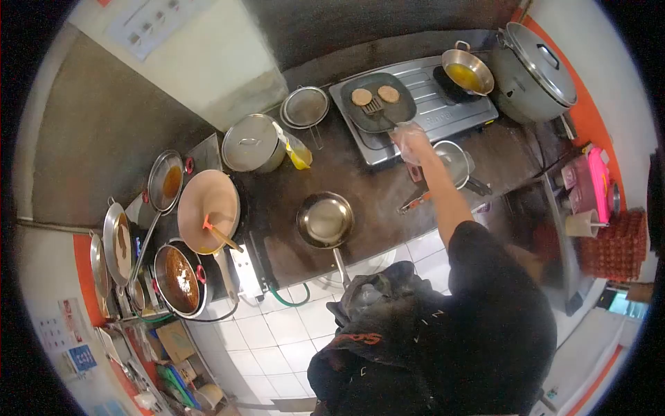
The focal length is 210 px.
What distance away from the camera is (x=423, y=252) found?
1.43 m

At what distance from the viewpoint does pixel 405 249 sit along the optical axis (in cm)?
140.2

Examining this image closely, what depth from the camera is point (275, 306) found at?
1425 millimetres

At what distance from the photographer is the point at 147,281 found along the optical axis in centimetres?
82.6

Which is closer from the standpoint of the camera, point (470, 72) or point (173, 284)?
point (470, 72)

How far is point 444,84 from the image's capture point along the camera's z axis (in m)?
0.74

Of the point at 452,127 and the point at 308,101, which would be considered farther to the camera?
the point at 308,101

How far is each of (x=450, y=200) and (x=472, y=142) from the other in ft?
1.90

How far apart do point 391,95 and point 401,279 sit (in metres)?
0.63

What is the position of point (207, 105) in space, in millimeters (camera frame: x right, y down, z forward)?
(-566, -423, 728)

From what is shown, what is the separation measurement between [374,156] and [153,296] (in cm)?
144.8

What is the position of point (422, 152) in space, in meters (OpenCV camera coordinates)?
(0.186, -0.112, 0.438)

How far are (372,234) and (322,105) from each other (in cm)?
56.0

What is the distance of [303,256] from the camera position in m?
0.80

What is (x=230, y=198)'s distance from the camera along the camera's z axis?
730 millimetres

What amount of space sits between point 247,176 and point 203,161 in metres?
0.30

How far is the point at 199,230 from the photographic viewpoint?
2.480ft

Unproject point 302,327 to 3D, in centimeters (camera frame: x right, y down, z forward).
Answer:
(-26.7, 93.1, 139.1)

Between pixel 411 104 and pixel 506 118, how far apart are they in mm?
558

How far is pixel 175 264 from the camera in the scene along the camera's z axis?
2.663ft
